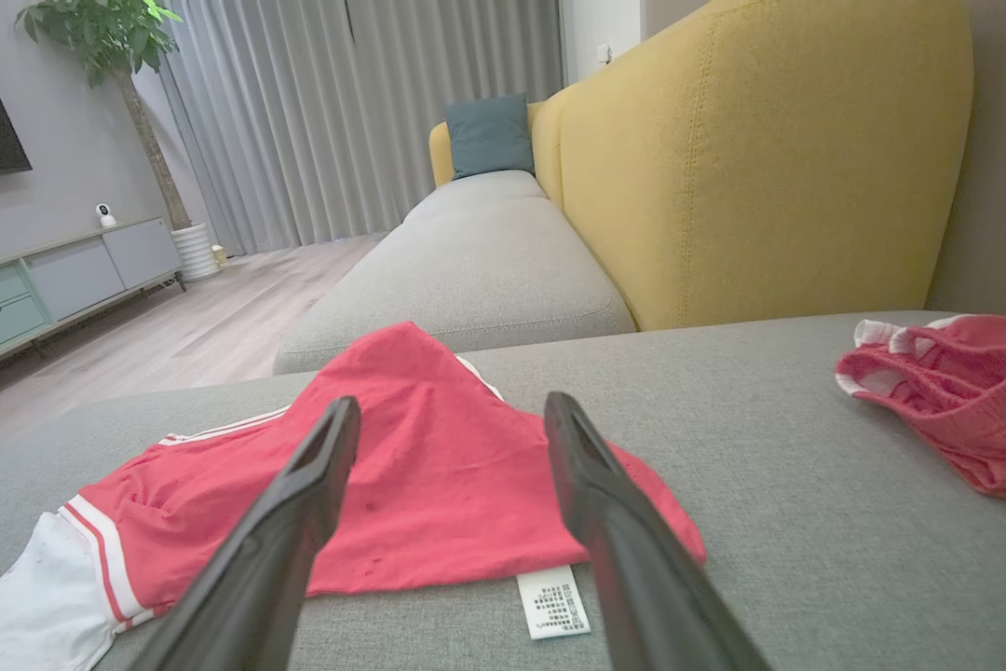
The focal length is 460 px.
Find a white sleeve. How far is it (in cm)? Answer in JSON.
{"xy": [37, 623], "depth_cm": 25.1}
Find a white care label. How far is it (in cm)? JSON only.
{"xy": [554, 611], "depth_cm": 20.2}
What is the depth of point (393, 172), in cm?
361.4
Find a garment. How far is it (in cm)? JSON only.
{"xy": [948, 371], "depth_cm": 24.9}
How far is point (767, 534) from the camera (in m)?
0.215
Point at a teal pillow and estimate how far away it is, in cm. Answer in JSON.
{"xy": [488, 119], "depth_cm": 255.1}
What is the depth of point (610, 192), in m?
0.768
